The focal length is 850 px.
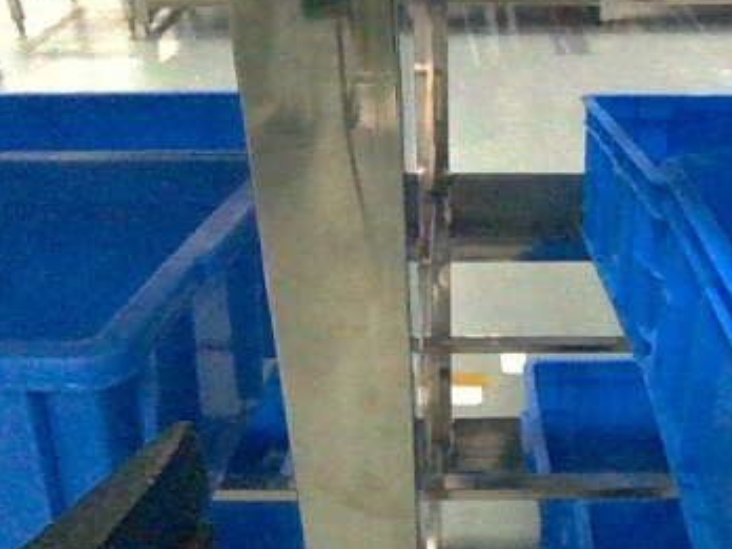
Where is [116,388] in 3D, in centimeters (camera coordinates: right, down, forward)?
(-10.6, 4.9, 38.8)

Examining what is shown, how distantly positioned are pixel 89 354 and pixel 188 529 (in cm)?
27.8

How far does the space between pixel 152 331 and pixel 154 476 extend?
31.2 centimetres

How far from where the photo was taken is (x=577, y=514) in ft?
2.90

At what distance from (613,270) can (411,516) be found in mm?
563

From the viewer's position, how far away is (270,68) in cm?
19.9

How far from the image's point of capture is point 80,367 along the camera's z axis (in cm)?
36.0

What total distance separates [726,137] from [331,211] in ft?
2.90

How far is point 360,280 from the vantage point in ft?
0.74

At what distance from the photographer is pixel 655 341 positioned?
1.956ft

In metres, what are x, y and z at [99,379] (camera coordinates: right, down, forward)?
(-0.105, 0.042, 0.363)

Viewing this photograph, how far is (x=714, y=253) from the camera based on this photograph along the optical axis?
435 mm

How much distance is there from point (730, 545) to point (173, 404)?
28.6 centimetres

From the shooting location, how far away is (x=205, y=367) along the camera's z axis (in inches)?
19.40

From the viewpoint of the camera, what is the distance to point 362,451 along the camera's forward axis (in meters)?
0.26

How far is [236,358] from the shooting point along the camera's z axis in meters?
0.56

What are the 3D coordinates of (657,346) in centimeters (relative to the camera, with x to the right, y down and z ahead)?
(20.9, 5.2, 59.5)
